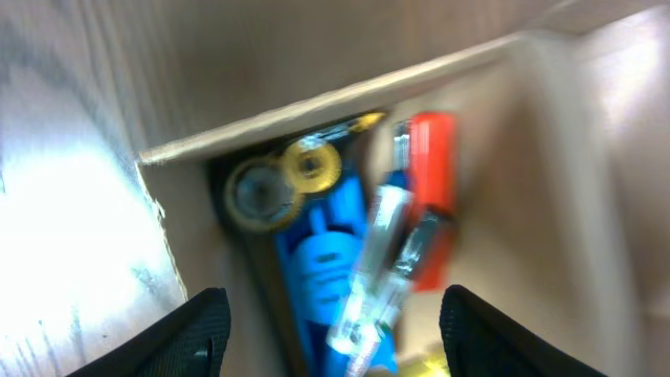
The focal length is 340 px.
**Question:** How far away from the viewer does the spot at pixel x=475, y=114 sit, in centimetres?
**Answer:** 22.2 centimetres

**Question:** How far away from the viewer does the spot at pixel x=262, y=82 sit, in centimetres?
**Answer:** 20.5 centimetres

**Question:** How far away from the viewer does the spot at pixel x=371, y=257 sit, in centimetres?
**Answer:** 18.7 centimetres

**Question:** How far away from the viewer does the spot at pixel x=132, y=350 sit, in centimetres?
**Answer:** 6.0 centimetres

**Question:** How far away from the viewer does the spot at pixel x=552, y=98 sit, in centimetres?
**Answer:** 22.7 centimetres

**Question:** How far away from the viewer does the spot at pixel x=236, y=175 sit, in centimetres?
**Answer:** 17.6 centimetres

